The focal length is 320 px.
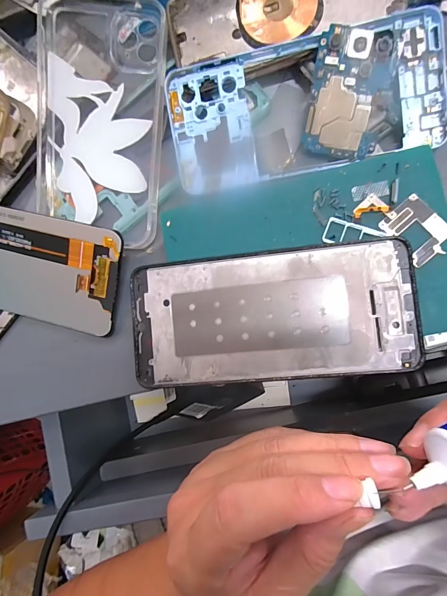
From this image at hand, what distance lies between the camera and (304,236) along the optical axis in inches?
7.57

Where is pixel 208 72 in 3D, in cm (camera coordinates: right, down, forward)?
(-0.9, -14.1, 21.1)

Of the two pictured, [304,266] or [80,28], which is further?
[80,28]

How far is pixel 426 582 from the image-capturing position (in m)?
0.231

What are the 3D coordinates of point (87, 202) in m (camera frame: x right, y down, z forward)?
(-0.092, -0.064, 0.230)

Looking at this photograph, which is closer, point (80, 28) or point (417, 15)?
point (417, 15)

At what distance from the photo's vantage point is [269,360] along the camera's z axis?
0.598 feet

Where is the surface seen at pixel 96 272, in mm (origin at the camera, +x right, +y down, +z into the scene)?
(-82, -16, 216)

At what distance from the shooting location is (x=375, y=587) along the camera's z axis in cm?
23.9

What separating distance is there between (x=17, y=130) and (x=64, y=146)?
1.79 inches

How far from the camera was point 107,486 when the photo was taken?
0.305 metres

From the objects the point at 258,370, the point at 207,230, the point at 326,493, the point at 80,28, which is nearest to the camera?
the point at 326,493

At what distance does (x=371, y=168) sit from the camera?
0.190 m

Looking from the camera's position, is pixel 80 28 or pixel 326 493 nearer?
pixel 326 493

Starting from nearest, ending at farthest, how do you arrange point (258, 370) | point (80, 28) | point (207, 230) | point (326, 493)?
point (326, 493), point (258, 370), point (207, 230), point (80, 28)

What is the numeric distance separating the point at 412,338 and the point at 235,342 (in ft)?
0.316

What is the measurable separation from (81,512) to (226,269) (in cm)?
24.0

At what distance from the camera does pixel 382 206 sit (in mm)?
183

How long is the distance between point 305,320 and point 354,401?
0.167m

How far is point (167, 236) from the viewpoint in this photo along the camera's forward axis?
208 mm

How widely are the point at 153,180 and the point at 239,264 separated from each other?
0.086 m

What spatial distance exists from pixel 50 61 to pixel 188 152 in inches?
4.33

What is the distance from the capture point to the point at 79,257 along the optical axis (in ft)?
0.707
